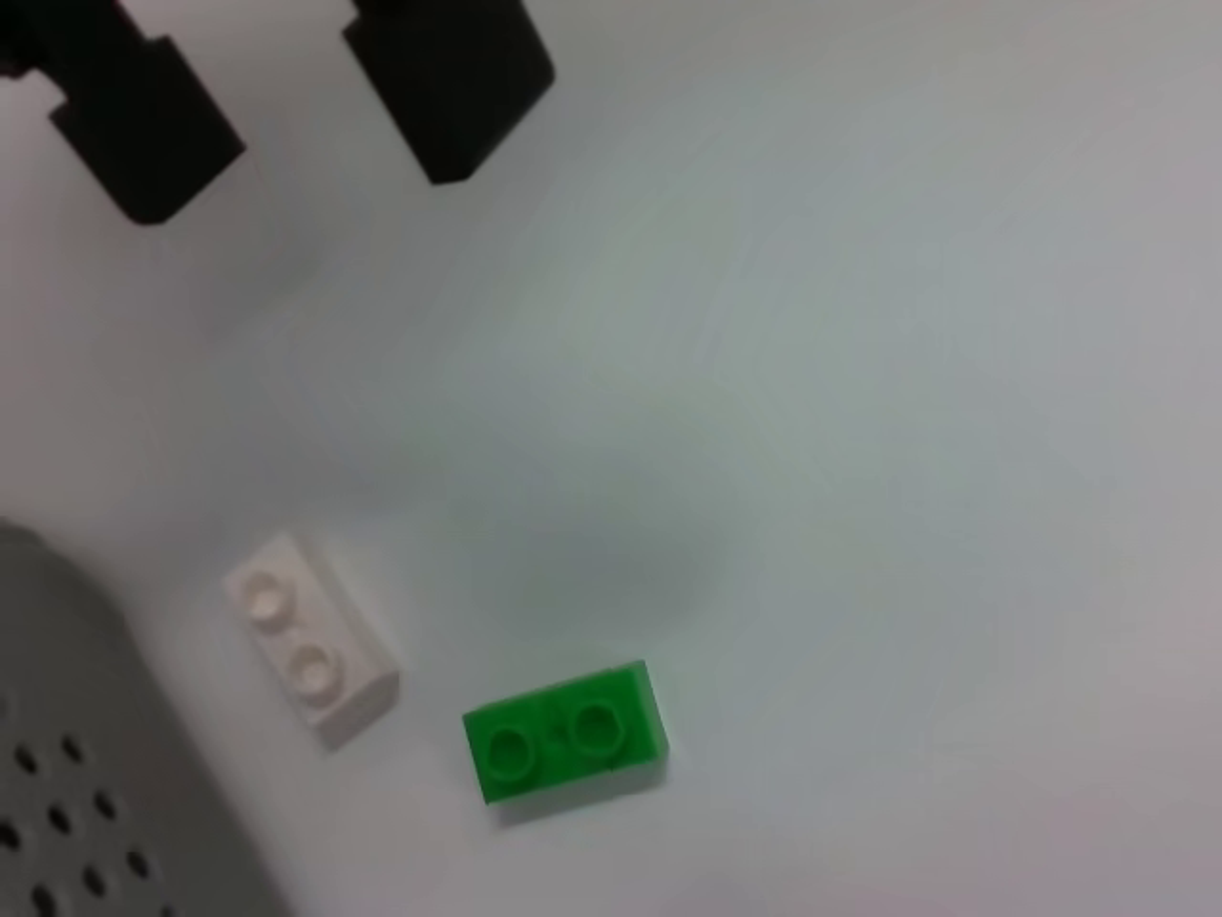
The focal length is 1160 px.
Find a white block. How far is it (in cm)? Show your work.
Location: (337, 673)
Edge pixels: (255, 557), (370, 721)
Size in the image = √((370 − 255)² + (721 − 557)²) = 200 px
Actual size ≈ 3.6 cm
Distance from the camera = focal length × actual size ÷ size in the image = 1160 × 3.6 ÷ 200 = 20.9 cm
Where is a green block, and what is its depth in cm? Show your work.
Location: (596, 725)
Edge pixels: (474, 758), (657, 708)
Size in the image = √((657 − 474)² + (758 − 708)²) = 190 px
Actual size ≈ 3.1 cm
Distance from the camera = focal length × actual size ÷ size in the image = 1160 × 3.1 ÷ 190 = 18.9 cm
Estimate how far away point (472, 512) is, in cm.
20.7
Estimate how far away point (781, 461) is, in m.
0.194
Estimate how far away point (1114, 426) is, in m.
0.183
